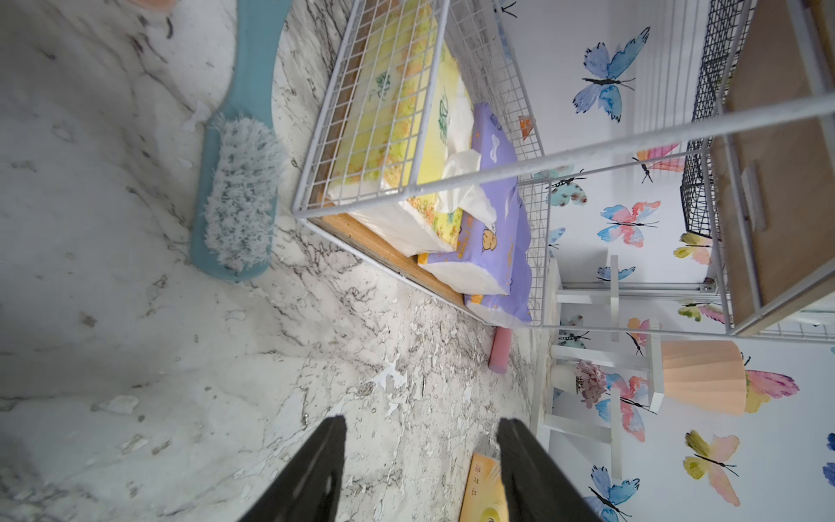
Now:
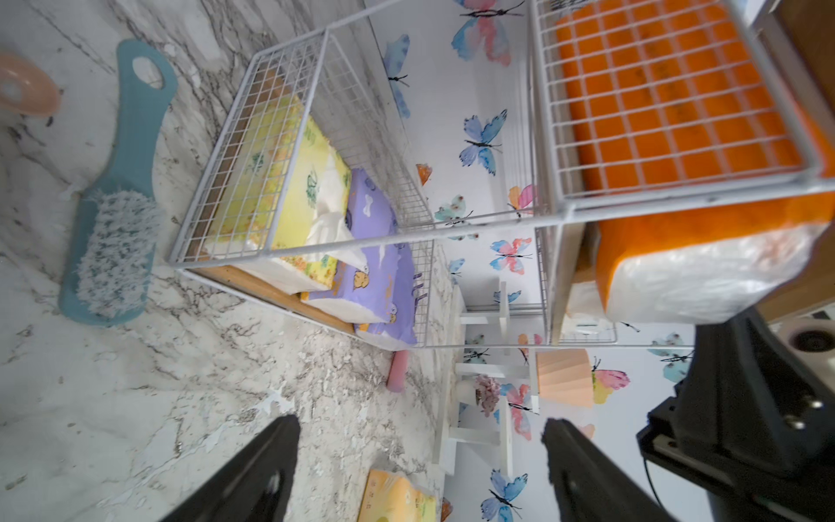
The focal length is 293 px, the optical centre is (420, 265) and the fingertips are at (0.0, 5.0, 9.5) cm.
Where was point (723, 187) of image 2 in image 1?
out of view
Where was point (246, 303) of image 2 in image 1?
[363, 264]
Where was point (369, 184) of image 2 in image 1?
[494, 122]
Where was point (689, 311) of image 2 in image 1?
out of view
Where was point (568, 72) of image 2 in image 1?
out of view
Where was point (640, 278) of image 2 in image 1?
out of view
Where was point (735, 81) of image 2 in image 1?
out of view
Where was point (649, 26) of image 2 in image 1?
out of view
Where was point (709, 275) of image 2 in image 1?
out of view
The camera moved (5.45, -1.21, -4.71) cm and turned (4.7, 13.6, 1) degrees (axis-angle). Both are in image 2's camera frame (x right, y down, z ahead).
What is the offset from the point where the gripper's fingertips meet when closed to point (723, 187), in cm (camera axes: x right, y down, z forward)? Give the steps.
Match in image 1: out of view, so can't triangulate
Depth ≈ 10.1 cm
Right of the camera = (x − centre x) × depth / focal length = (723 − 420) × 10.1 / 293 = 10.4 cm
Down from the camera = (y − centre y) × depth / focal length = (187 − 265) × 10.1 / 293 = -2.7 cm
Offset = (right, down, depth) − fingertips = (10.4, -2.7, 10.1) − (0.0, 5.0, 9.5) = (10.4, -7.7, 0.6) cm
Between the fingers? no
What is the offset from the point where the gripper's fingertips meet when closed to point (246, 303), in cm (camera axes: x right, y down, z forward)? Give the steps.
Match in image 1: (363, 264)
Lens distortion: small
Corrected for the turn = (363, 264) rotated by (-4.7, -13.6, -1) degrees = (286, 291)
Parallax in x = 286 − 246 = 40 px
Pixels from centre = 286 − 420 = -134 px
Depth = (focal length × move right − pixels from centre × move ahead) / parallax = (293 × 5.45 − (-134) × (-4.71)) / 40 = (1596.85 − 631.14) / 40 = 965.71 / 40 = 24.1 cm
Right of the camera ≈ -14.3 cm
Down from the camera ≈ 2.9 cm
Offset = (right, down, depth) − fingertips = (-14.3, 2.9, 24.1) − (0.0, 5.0, 9.5) = (-14.3, -2.1, 14.6) cm
Between the fingers? no
